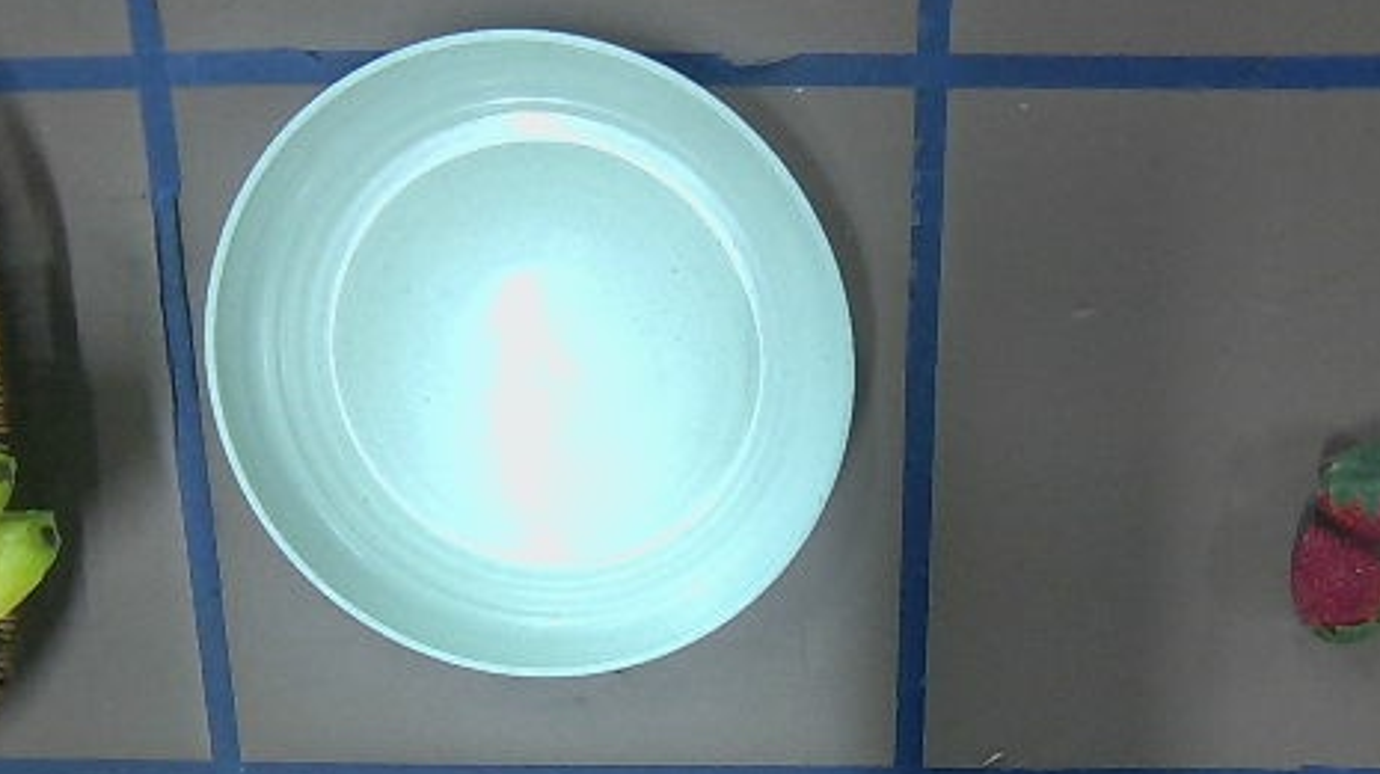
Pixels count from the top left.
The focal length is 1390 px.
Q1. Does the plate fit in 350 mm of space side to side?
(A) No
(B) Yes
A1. (B)

